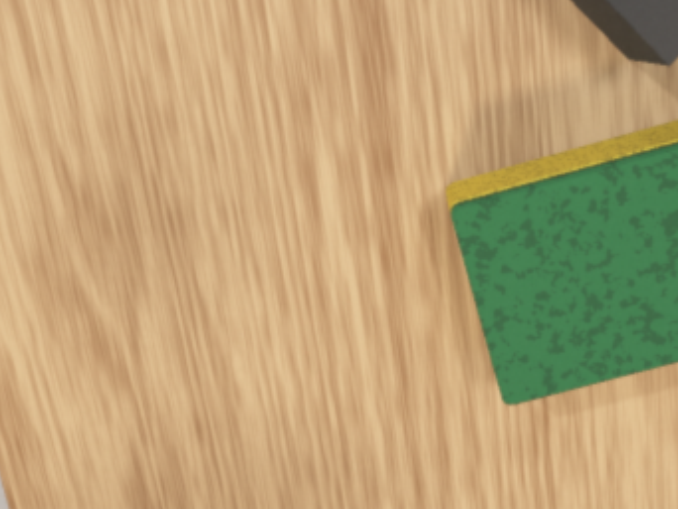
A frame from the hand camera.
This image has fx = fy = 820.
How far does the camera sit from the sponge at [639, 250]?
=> about 225 millimetres
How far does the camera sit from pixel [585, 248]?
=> about 226 millimetres
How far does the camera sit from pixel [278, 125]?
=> about 261 millimetres
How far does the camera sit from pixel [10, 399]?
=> about 294 millimetres
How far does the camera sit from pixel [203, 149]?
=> about 265 millimetres
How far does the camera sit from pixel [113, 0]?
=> about 255 millimetres
